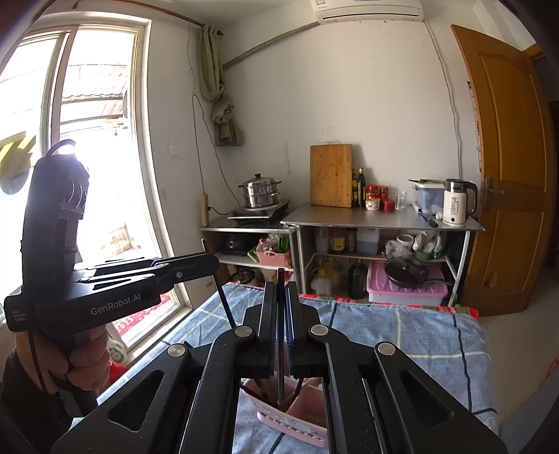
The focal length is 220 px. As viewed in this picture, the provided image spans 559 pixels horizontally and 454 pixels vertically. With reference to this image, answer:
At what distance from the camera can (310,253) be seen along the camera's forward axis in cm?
145.3

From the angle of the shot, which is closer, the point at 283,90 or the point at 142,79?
the point at 142,79

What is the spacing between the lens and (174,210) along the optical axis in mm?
1308

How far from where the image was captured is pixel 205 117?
142.0 cm

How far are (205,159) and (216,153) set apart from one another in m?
0.146

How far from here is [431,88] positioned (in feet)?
3.035

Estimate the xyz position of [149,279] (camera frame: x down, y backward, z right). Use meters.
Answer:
(0.025, -0.101, -0.070)

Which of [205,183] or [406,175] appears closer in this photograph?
[406,175]

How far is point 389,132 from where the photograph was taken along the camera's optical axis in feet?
3.929

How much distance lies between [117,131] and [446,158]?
387.3 cm

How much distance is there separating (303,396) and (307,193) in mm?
1484

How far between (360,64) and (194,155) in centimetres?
137.4

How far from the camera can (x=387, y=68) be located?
101.2cm

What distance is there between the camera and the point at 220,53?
1.371 metres

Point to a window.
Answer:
(87, 157)

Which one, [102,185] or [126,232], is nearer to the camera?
[102,185]

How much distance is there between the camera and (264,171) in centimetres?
168.8

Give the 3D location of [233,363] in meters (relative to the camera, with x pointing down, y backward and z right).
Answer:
(0.044, -0.063, -0.015)
